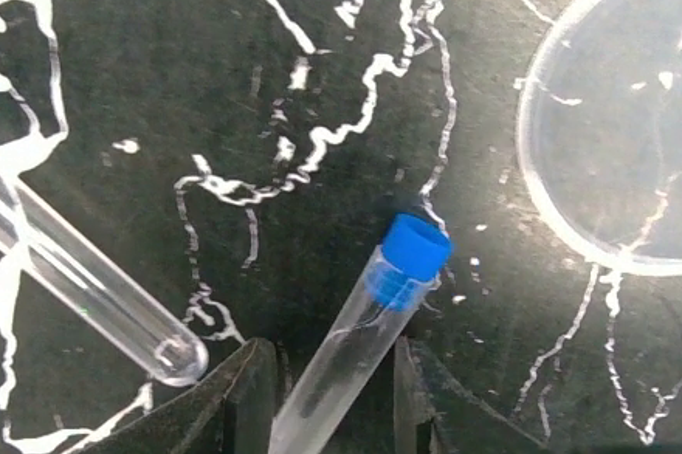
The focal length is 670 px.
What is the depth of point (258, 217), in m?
0.141
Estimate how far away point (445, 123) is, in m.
0.132
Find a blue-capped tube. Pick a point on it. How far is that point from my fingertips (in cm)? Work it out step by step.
Where the fingertips would meet: at (329, 354), depth: about 14.9 cm
Blue-capped tube: at (399, 276), depth: about 13.8 cm
Ahead = object depth - fingertip depth = 13.8 - 14.9 = -1.1 cm
Right of the fingertips: about 1.5 cm
Down from the fingertips: about -1.7 cm
Total distance = sqrt(ahead^2 + right^2 + down^2) = sqrt((-1.1)^2 + 1.5^2 + (-1.7)^2) = 2.5 cm
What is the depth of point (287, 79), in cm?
13.0
